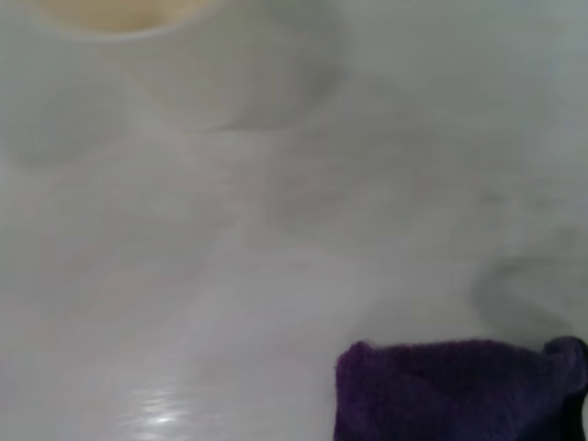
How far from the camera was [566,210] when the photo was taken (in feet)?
0.703

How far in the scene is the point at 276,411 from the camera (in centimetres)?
21.6

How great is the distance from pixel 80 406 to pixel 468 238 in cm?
17.0

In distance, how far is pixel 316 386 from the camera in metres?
0.216

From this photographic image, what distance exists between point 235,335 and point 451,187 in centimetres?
10.4

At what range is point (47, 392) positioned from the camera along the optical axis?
23.1 cm

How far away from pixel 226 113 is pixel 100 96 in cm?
5.2

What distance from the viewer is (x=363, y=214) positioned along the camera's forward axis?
0.221 m

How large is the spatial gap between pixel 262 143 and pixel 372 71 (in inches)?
2.09

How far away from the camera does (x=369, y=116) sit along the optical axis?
0.223 m

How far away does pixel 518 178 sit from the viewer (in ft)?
0.714

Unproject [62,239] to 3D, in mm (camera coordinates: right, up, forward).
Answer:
(-97, -7, 229)

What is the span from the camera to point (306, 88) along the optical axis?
22.5cm

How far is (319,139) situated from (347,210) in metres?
0.031

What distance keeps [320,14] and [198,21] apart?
4.9 cm

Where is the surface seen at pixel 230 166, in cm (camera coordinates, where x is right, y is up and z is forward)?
(-2.8, 2.2, 22.5)

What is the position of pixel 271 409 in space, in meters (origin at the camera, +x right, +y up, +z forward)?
(-0.011, -0.073, 0.217)

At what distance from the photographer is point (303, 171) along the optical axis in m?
0.223
